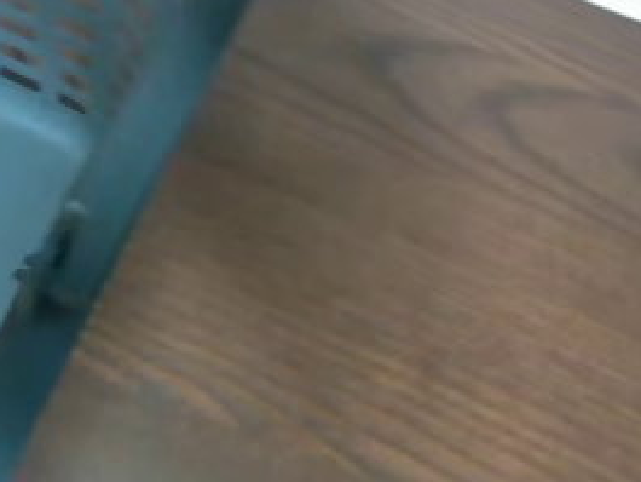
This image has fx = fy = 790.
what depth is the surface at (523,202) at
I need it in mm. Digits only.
524
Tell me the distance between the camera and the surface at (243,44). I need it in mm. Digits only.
509
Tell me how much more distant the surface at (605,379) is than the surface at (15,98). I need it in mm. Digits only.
81
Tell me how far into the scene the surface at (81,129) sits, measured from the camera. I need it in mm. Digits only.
422
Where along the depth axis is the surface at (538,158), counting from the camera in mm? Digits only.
535
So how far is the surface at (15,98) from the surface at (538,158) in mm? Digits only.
327
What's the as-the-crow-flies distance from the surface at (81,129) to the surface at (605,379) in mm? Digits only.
343
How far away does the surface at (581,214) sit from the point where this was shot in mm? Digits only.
531
